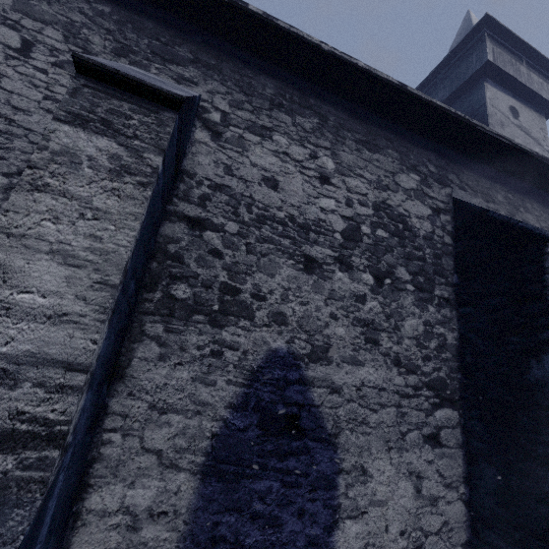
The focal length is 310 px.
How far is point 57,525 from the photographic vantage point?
1782 mm

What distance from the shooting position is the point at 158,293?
279 cm

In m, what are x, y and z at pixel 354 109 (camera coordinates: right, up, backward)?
(1.11, 2.25, -4.37)

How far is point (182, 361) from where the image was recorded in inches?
106

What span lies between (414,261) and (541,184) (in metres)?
3.44

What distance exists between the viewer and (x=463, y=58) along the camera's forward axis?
443 inches

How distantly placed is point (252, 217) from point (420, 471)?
10.3 feet

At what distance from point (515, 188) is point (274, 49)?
14.4 ft

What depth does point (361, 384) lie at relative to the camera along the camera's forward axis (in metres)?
3.17

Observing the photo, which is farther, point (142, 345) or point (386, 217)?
point (386, 217)

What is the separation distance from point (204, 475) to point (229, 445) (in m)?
0.29

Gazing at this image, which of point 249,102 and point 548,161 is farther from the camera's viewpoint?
point 548,161

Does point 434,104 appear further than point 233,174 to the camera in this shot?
Yes

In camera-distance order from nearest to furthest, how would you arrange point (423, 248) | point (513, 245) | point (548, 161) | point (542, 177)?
point (513, 245) → point (423, 248) → point (548, 161) → point (542, 177)

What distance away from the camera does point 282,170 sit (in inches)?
144

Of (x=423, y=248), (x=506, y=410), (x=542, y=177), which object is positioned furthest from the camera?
(x=542, y=177)

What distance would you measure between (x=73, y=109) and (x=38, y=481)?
2.02m

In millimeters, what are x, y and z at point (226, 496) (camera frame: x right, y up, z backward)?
(-383, -1794, -2486)

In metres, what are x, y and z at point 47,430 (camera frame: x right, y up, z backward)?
(-1.02, -0.71, -1.44)

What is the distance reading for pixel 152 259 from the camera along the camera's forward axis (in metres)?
2.87

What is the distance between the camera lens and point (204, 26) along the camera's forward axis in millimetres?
3853

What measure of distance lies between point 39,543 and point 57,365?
83 cm

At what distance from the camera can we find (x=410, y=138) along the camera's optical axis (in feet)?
15.1
